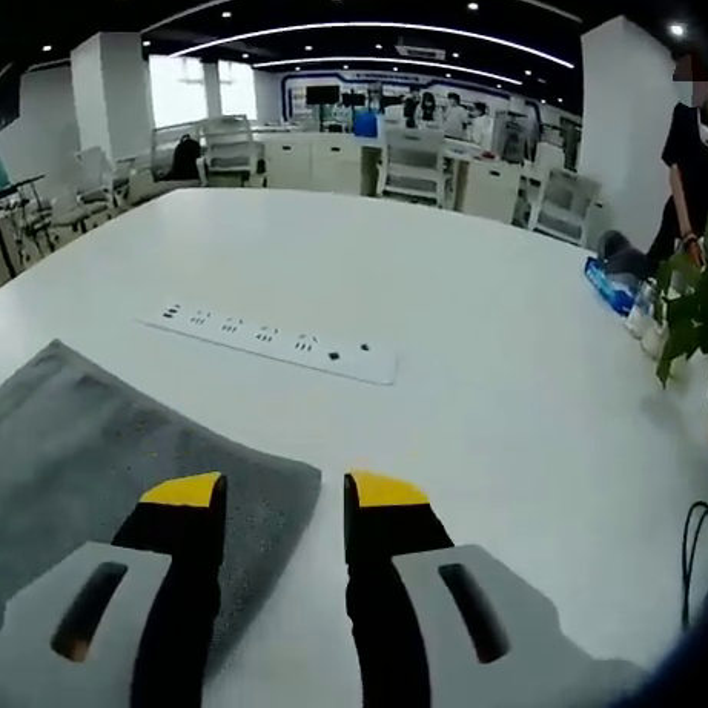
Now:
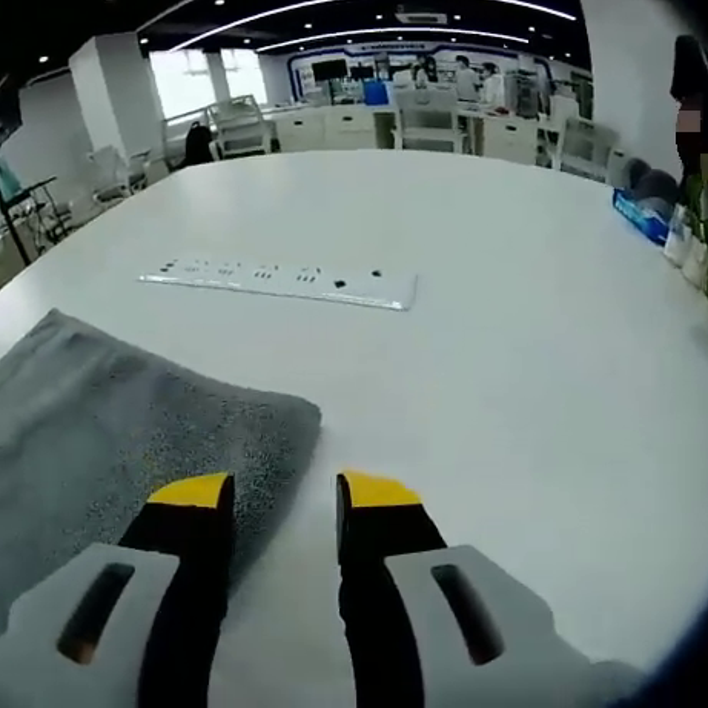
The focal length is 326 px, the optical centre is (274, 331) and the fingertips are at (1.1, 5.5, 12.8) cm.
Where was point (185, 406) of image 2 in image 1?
[199, 461]
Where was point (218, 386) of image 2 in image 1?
[229, 444]
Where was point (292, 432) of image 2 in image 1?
[299, 491]
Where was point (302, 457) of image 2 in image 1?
[307, 512]
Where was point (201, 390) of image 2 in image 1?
[214, 447]
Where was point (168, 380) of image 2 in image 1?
[186, 436]
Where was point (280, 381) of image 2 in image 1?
[285, 446]
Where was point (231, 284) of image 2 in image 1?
[235, 343]
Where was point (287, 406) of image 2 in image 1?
[293, 470]
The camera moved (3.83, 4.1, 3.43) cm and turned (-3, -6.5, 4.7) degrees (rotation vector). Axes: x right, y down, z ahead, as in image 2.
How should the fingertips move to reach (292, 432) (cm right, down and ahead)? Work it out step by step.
Same point in image 1: (299, 491)
Lens distortion: too large to triangulate
Depth by eye ≈ 16.8 cm
Right of the camera ≈ 1.0 cm
Down from the camera ≈ 5.4 cm
From the fingertips = (right, down, depth) − fingertips = (1.0, 5.4, 16.8) − (1.1, 5.5, 12.8) = (-0.1, -0.1, 4.0) cm
Between the fingers? no
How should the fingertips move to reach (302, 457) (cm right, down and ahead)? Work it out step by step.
Same point in image 1: (307, 512)
Lens distortion: too large to triangulate
Depth by eye ≈ 15.8 cm
Right of the camera ≈ 1.4 cm
Down from the camera ≈ 6.5 cm
From the fingertips = (right, down, depth) − fingertips = (1.4, 6.5, 15.8) − (1.1, 5.5, 12.8) = (0.3, 1.0, 3.0) cm
Between the fingers? no
